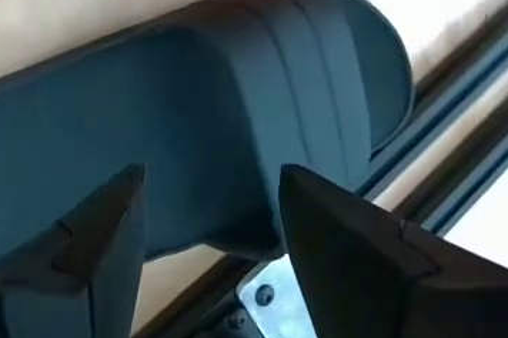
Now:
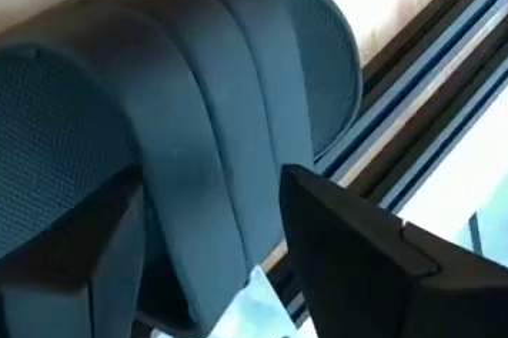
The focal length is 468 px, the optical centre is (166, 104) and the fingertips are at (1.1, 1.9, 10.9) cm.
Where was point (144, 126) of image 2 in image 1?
[247, 88]
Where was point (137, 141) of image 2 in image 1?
[243, 100]
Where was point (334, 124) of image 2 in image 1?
[392, 121]
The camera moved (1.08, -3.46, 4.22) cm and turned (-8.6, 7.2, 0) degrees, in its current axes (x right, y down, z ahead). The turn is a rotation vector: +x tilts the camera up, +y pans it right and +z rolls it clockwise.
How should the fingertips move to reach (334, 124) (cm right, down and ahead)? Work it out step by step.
In image 1: (392, 121)
Lens distortion: small
With the camera's turn undone = (392, 121) rotated by (8.6, -7.2, 0) degrees = (324, 51)
Parallax in y = 51 - 124 = -73 px
Pixels from centre = 51 - 104 = -53 px
Depth = (focal length * move down - pixels from centre * move ahead) / parallax = (468 * (-3.46) - (-53) * 4.22) / (-73) = (-1619.28 - (-223.66)) / (-73) = -1395.62 / (-73) = 19.1 cm
Right of the camera = (x - centre x) * depth / focal length = (334 - 166) * 19.1 / 468 = 6.9 cm
Down from the camera = (y - centre y) * depth / focal length = (124 - 104) * 19.1 / 468 = 0.8 cm
From the fingertips = (right, down, depth) - fingertips = (6.9, 0.8, 19.1) - (1.1, 1.9, 10.9) = (5.8, -1.1, 8.2) cm
Between the fingers? no
